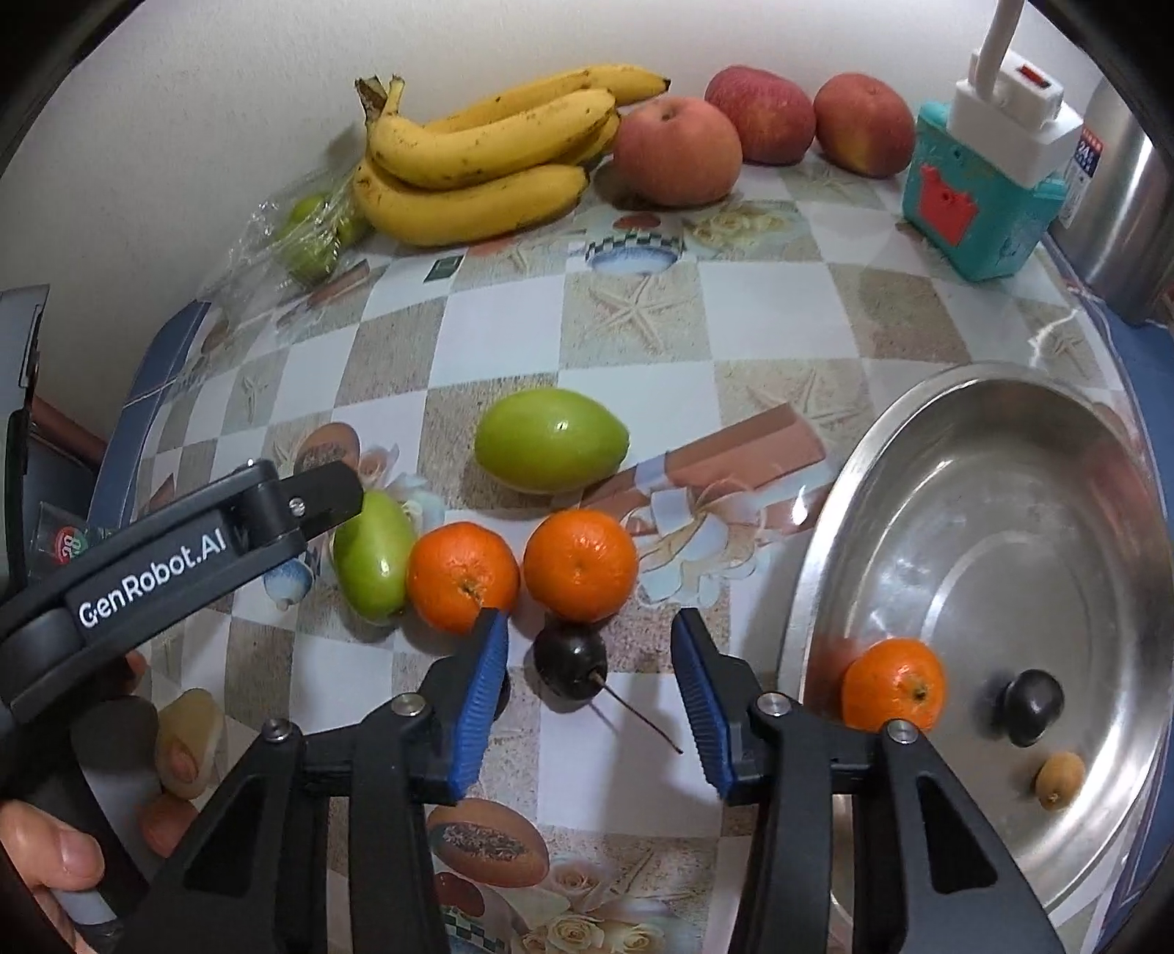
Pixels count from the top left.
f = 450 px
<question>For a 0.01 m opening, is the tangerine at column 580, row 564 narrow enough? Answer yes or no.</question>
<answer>no</answer>
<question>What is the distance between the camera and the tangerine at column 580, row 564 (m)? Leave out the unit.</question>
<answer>0.132</answer>
